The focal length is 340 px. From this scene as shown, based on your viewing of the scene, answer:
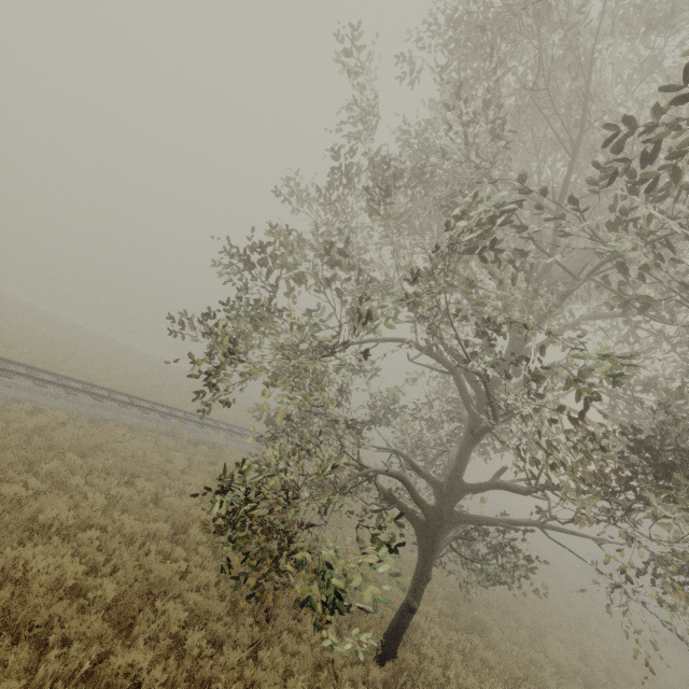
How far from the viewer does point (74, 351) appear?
76.9ft

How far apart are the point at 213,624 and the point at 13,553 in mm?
3664

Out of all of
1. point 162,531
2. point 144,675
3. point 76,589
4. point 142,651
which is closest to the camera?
point 144,675

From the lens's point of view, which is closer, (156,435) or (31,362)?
(156,435)

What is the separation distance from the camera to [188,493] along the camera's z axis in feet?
38.0

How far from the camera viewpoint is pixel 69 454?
9922mm

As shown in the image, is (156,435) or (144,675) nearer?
(144,675)

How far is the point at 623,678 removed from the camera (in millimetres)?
13805

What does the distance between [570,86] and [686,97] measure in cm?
632

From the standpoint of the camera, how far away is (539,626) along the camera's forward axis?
14.1 metres

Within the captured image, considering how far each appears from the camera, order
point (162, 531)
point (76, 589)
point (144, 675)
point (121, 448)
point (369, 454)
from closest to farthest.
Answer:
point (144, 675), point (76, 589), point (162, 531), point (121, 448), point (369, 454)

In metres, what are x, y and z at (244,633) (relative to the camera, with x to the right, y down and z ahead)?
(-1.92, 5.59, 6.66)

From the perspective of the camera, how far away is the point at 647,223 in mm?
4609

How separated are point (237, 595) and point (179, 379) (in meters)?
30.6

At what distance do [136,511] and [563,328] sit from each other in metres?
12.2

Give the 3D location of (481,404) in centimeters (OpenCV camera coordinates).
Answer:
(382, 166, 959)

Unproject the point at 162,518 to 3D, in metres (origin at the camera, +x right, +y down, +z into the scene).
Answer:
(-4.92, 4.68, 9.28)

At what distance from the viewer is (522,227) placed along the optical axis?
5551mm

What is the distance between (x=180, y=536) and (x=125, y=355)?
2982 cm

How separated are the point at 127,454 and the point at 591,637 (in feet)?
75.6

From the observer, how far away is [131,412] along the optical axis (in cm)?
1595

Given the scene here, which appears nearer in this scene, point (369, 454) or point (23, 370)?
point (23, 370)
